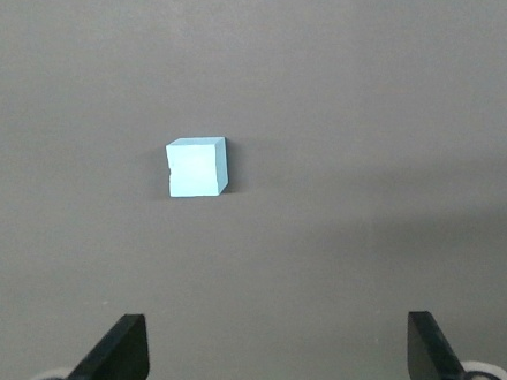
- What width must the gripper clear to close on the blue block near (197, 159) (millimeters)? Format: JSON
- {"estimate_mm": 67}
